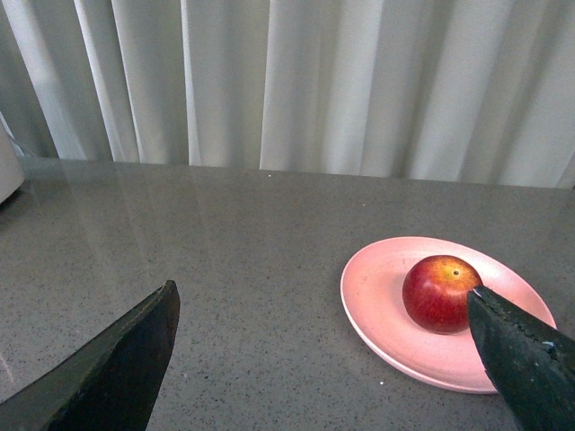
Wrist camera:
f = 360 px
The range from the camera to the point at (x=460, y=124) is 25.7 in.
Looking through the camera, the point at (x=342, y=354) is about 14.3 in away.
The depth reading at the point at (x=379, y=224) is 22.7 in.
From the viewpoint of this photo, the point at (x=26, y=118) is 30.1 in away.
